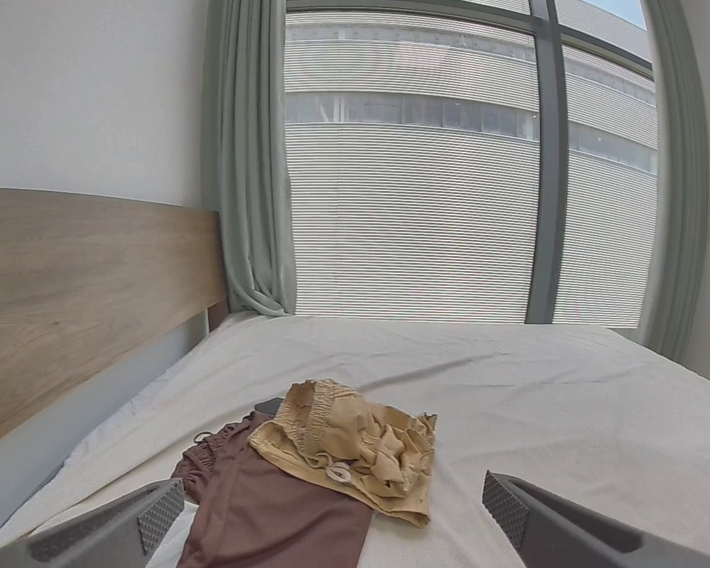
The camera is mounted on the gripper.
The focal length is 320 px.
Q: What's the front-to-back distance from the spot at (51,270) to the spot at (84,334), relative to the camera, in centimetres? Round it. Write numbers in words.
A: Seven centimetres
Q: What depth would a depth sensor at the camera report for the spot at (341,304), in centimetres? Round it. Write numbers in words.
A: One hundred fifty-eight centimetres
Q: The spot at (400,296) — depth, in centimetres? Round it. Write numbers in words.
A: One hundred sixty-one centimetres
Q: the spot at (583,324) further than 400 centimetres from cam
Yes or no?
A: No
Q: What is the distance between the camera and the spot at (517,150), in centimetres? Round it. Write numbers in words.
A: One hundred fifty-five centimetres
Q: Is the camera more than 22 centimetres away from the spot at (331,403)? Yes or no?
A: Yes
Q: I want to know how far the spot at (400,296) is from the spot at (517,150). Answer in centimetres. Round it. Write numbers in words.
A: One hundred centimetres
